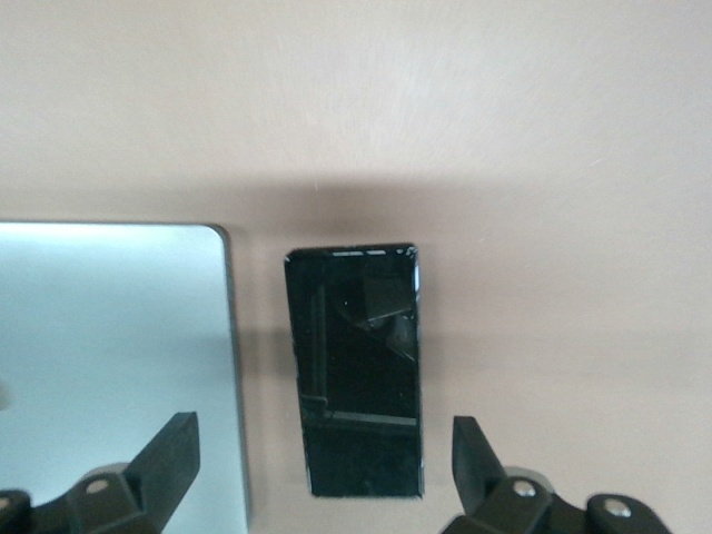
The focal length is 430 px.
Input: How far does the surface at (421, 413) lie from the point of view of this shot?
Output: 241 mm
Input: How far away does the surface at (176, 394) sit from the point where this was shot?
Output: 256 mm
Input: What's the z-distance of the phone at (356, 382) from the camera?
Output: 237 mm
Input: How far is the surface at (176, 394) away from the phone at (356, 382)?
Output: 110 mm
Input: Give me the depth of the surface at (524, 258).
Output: 233 mm
